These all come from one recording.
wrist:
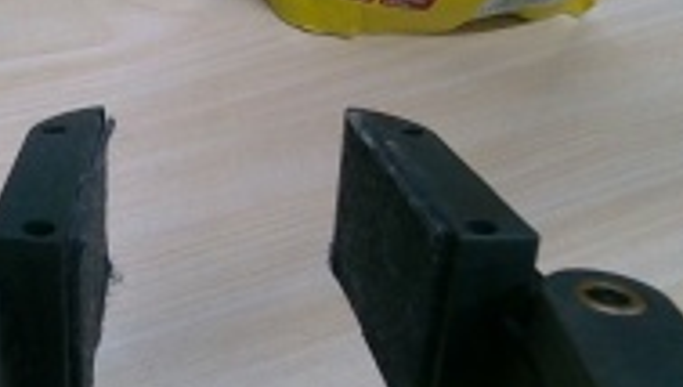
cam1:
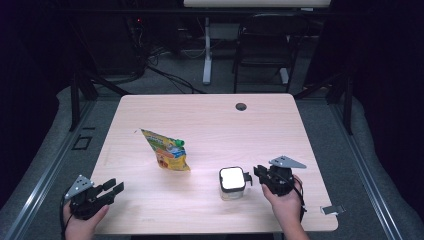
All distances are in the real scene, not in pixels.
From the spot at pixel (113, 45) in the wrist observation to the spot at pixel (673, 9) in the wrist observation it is 21.8 centimeters.
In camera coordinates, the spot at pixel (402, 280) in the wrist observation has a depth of 9.3 centimeters.
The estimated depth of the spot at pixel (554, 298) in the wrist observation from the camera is 7.9 centimeters.
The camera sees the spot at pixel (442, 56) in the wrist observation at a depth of 26.3 centimeters.
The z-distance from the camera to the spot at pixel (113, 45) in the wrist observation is 21.8 centimeters.
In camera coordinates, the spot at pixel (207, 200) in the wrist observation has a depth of 19.5 centimeters.
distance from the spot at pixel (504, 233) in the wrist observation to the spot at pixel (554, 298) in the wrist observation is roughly 0.9 centimeters
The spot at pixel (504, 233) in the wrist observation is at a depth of 8.4 centimeters.
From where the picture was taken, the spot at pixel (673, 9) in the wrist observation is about 32.6 centimeters away.
